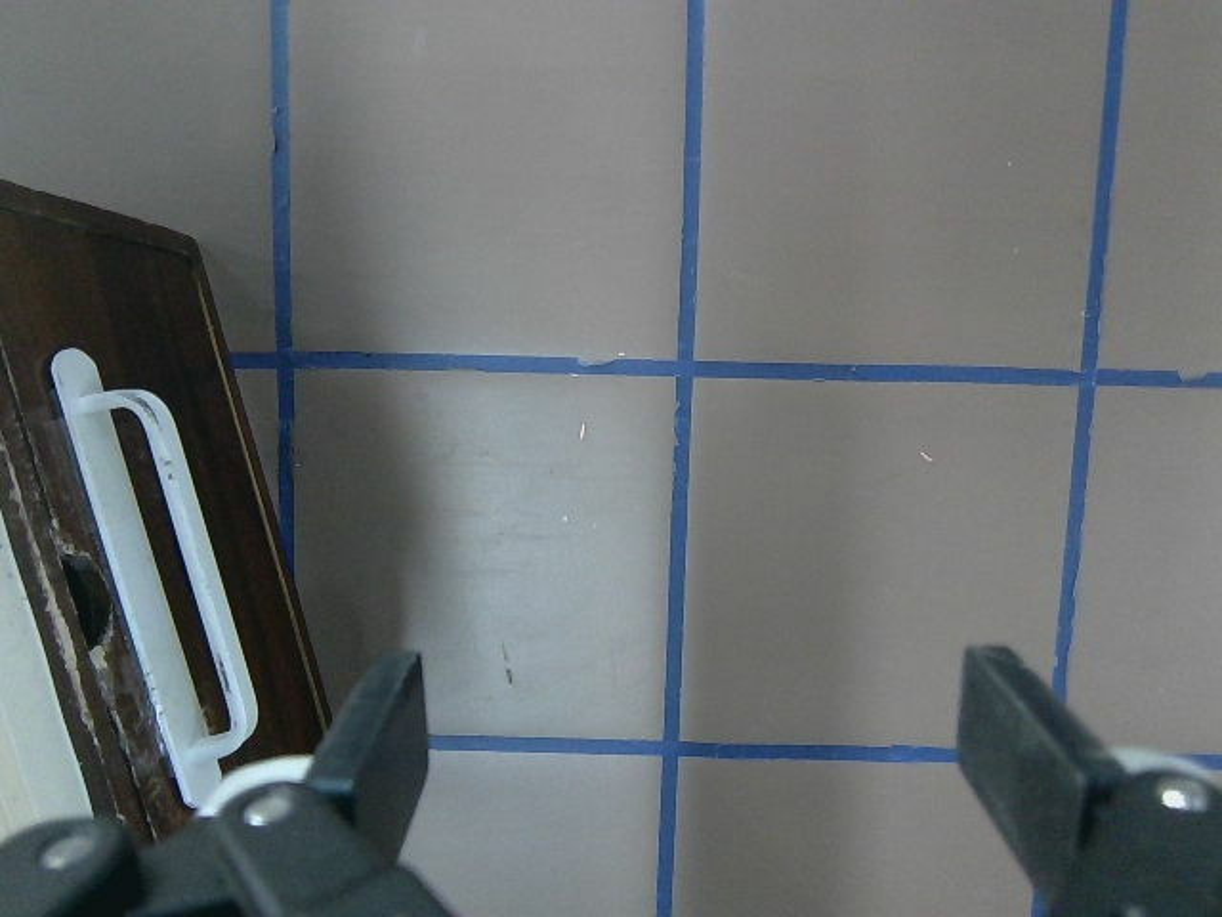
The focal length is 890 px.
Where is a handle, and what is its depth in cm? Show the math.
Pixel: (193, 749)
Edges: (110, 390), (222, 755)
Size in the image = √((222 - 110)² + (755 - 390)²) = 382 px
Actual size ≈ 16.0 cm
Distance = focal length · actual size / size in the image = 890 · 16.0 / 382 = 37.3 cm
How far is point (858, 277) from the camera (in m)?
0.518
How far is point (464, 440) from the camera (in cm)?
52.9
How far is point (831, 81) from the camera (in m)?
0.505
